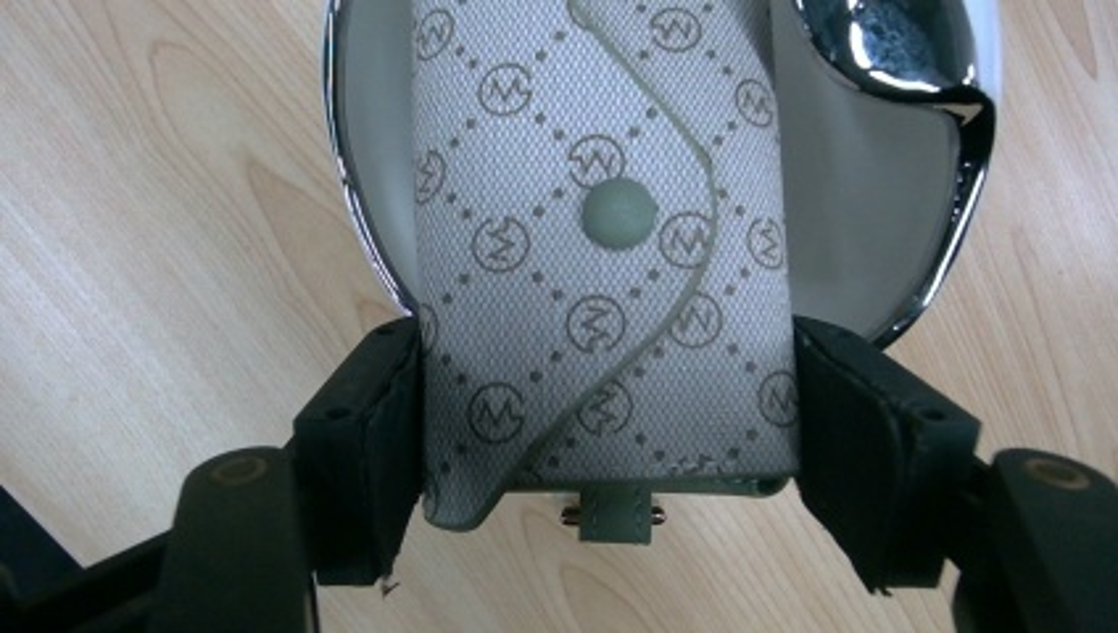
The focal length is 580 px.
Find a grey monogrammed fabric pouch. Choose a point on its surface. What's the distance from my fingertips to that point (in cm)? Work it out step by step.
Where the fingertips would meet: pixel (603, 349), depth ≈ 11.2 cm
Grey monogrammed fabric pouch: pixel (607, 312), depth ≈ 8.2 cm
Ahead = object depth - fingertip depth = 8.2 - 11.2 = -3.0 cm
Right of the fingertips ≈ -0.2 cm
Down from the fingertips ≈ -0.7 cm
Total distance = √(ahead² + right² + down²) = √((-3.0)² + (-0.2)² + (-0.7)²) = 3.1 cm
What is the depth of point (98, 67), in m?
0.173
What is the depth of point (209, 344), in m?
0.190
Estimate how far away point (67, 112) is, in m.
0.174
